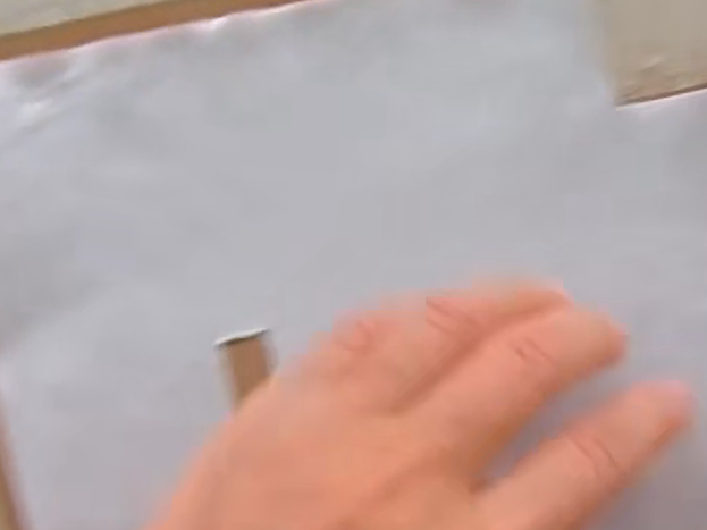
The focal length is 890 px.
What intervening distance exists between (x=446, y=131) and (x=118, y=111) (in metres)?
0.090

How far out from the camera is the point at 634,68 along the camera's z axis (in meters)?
0.257

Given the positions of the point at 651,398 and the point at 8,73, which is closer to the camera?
the point at 651,398

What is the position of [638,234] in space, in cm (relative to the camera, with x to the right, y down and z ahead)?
(8.5, -0.9, 25.9)

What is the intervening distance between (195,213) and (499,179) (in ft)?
0.283

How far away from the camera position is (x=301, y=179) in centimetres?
26.0

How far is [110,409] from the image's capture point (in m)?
0.261

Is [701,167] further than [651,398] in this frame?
Yes

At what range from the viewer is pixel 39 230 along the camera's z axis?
0.855 feet

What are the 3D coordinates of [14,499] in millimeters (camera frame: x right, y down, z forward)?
(-92, 66, 260)

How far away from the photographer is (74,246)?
0.854 feet

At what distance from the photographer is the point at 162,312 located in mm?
262

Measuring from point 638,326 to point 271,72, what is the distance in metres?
0.129

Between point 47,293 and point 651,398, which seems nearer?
point 651,398

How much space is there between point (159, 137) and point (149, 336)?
55 mm

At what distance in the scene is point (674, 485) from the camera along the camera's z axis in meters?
0.261

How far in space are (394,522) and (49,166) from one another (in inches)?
5.65

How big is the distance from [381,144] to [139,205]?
0.069m

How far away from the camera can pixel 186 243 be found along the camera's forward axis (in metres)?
0.261

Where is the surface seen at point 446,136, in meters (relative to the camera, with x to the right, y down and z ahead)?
(0.027, -0.036, 0.259)

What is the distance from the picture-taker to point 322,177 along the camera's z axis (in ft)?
0.853
